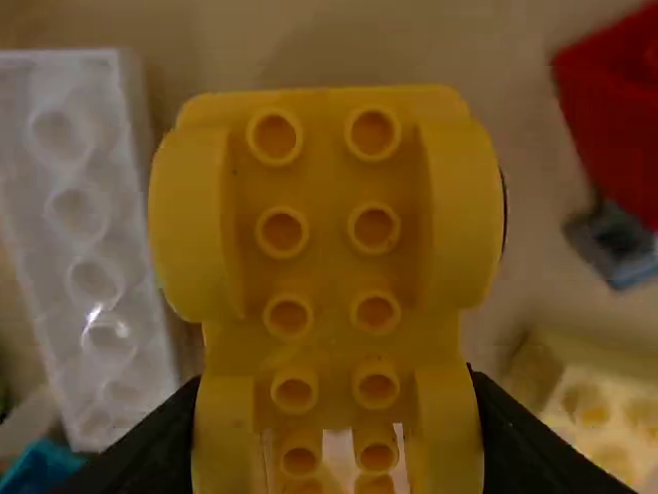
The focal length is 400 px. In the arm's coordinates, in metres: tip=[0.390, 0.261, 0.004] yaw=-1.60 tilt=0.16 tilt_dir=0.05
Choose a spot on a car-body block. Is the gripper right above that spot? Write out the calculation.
Car-body block: pixel (336, 237)
Going straight down, the gripper lands at: (339, 396)
Gap right in the image ≈ 0.000 m
Gap up in the image ≈ 0.042 m
Image right, in the arm's axes = (cos(yaw), sin(yaw)) = (cos(-1.60), sin(-1.60)) = (-0.029, -1.000)
Image up, in the arm's axes = (-sin(yaw), cos(yaw)) = (1.000, -0.029)
Move = gap right × image right + gap up × image up = 0.000 × (-0.029, -1.000) + 0.042 × (1.000, -0.029) = (0.042, -0.001) m
Goal = tip + move = (0.390, 0.261) + (0.042, -0.001) = (0.432, 0.260) m
Length of the move = √(0.042² + (-0.001)²) = 0.042 m
Lined up (within 0.02 m)? 0.042 ≥ 0.02, so no
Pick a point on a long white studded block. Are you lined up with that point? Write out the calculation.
Long white studded block: pixel (94, 237)
Going straight down, the gripper lands at: (339, 396)
Gap right in the image ≈ -0.058 m
Gap up in the image ≈ 0.036 m
Image right, in the arm's axes = (cos(yaw), sin(yaw)) = (cos(-1.60), sin(-1.60)) = (-0.029, -1.000)
Image up, in the arm's axes = (-sin(yaw), cos(yaw)) = (1.000, -0.029)
Move = gap right × image right + gap up × image up = -0.058 × (-0.029, -1.000) + 0.036 × (1.000, -0.029) = (0.038, 0.057) m
Goal = tip + move = (0.390, 0.261) + (0.038, 0.057) = (0.428, 0.318) m
Length of the move = √(0.038² + 0.057²) = 0.069 m
Lined up (within 0.02 m)? 0.069 ≥ 0.02, so no
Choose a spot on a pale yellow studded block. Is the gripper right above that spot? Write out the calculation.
Pale yellow studded block: pixel (595, 404)
Going straight down, the gripper lands at: (339, 396)
Gap right in the image ≈ 0.064 m
Gap up in the image ≈ -0.006 m
Image right, in the arm's axes = (cos(yaw), sin(yaw)) = (cos(-1.60), sin(-1.60)) = (-0.029, -1.000)
Image up, in the arm's axes = (-sin(yaw), cos(yaw)) = (1.000, -0.029)
Move = gap right × image right + gap up × image up = 0.064 × (-0.029, -1.000) + (-0.006) × (1.000, -0.029) = (-0.008, -0.064) m
Goal = tip + move = (0.390, 0.261) + (-0.008, -0.064) = (0.382, 0.197) m
Length of the move = √((-0.008)² + (-0.064)²) = 0.064 m
Lined up (within 0.02 m)? 0.064 ≥ 0.02, so no
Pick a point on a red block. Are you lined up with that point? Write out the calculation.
Red block: pixel (617, 117)
Going straight down, the gripper lands at: (339, 396)
Gap right in the image ≈ 0.054 m
Gap up in the image ≈ 0.063 m
Image right, in the arm's axes = (cos(yaw), sin(yaw)) = (cos(-1.60), sin(-1.60)) = (-0.029, -1.000)
Image up, in the arm's axes = (-sin(yaw), cos(yaw)) = (1.000, -0.029)
Move = gap right × image right + gap up × image up = 0.054 × (-0.029, -1.000) + 0.063 × (1.000, -0.029) = (0.061, -0.056) m
Goal = tip + move = (0.390, 0.261) + (0.061, -0.056) = (0.451, 0.205) m
Length of the move = √(0.061² + (-0.056)²) = 0.083 m
Lined up (within 0.02 m)? 0.083 ≥ 0.02, so no
